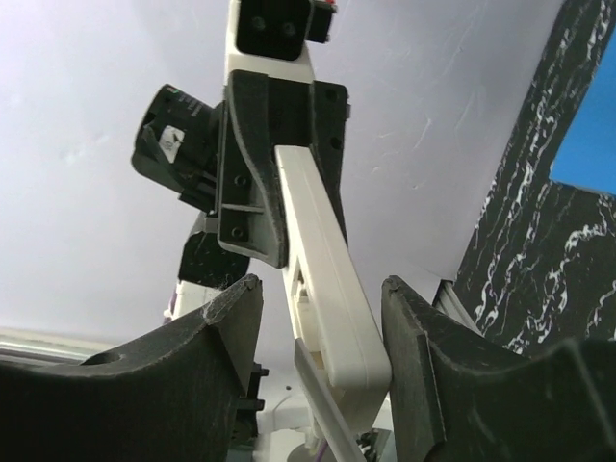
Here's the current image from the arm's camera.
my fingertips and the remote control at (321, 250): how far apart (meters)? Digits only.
0.014
